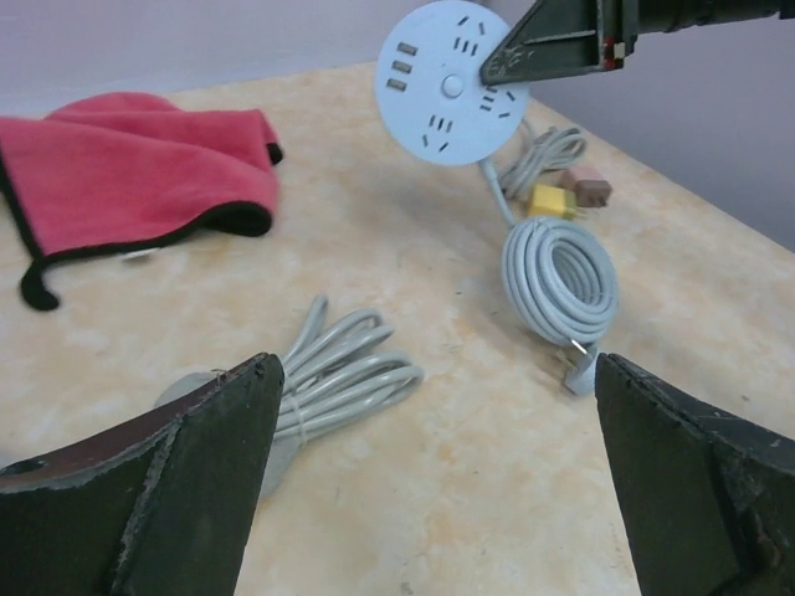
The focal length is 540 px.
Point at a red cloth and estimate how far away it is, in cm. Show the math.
Position in the image: (127, 168)
Opposite edges: (11, 212), (267, 122)
Span in the image = √((267 − 11)² + (212 − 122)²) = 271 px
Actual span ≈ 21.3 cm
Depth = focal length × actual span ÷ span in the image = 540 × 21.3 ÷ 271 = 42.4 cm
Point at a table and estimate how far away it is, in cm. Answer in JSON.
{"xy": [461, 472], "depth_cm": 33.4}
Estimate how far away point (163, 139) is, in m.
0.469
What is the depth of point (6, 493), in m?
0.055
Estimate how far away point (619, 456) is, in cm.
13.0
